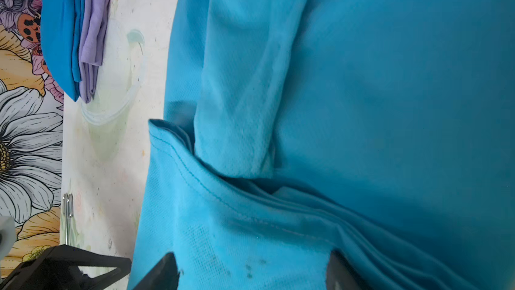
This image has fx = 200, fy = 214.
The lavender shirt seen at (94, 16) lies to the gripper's left.
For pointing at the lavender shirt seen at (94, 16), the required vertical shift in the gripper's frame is up.
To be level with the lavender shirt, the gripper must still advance 0.27 m.
